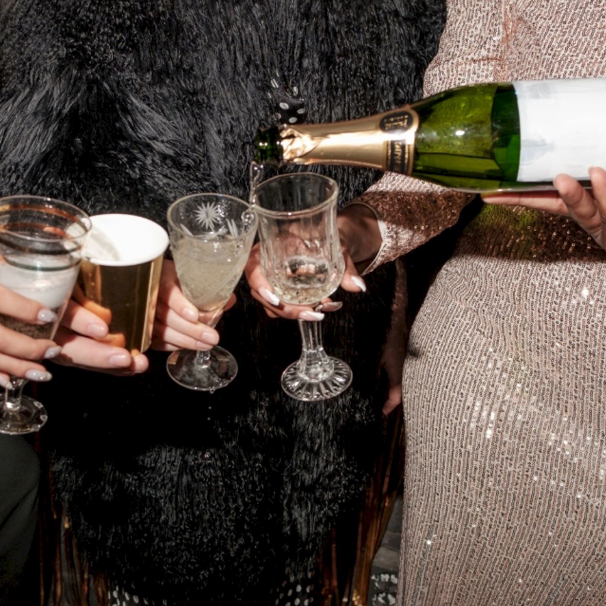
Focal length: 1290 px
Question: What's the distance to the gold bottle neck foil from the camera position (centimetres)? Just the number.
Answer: 100.2

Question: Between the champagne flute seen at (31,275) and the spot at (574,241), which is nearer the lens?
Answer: champagne flute seen at (31,275)

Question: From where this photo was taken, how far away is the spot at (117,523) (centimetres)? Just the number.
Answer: 124.9

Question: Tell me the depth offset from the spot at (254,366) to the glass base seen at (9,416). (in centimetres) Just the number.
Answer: -21.2

